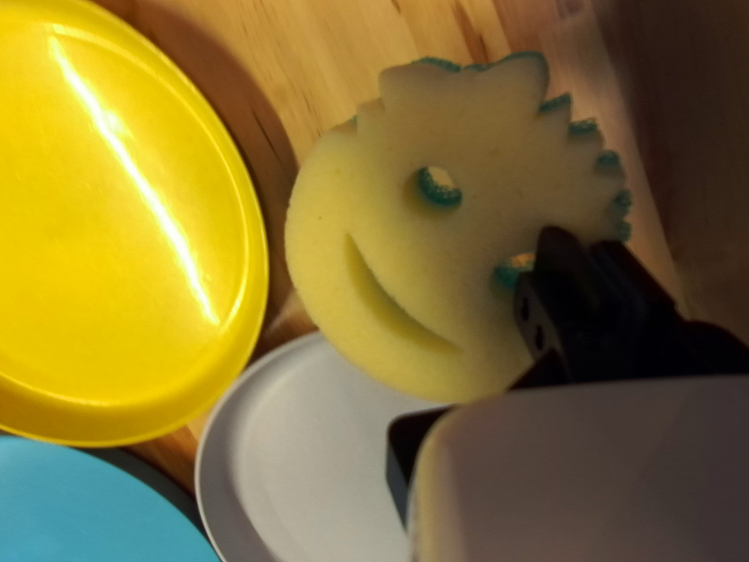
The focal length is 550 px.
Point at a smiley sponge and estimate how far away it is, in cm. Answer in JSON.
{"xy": [462, 164], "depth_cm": 14.5}
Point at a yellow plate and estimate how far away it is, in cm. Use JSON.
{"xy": [63, 280], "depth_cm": 30.5}
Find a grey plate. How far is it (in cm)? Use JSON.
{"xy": [295, 502], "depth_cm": 34.5}
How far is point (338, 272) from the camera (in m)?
0.16
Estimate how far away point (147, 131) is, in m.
0.27
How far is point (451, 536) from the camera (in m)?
0.06
